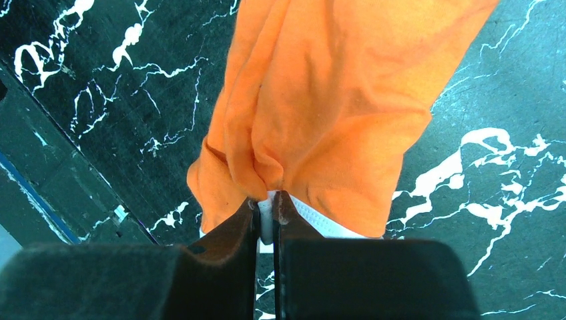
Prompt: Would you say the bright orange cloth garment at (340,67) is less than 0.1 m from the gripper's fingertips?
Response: yep

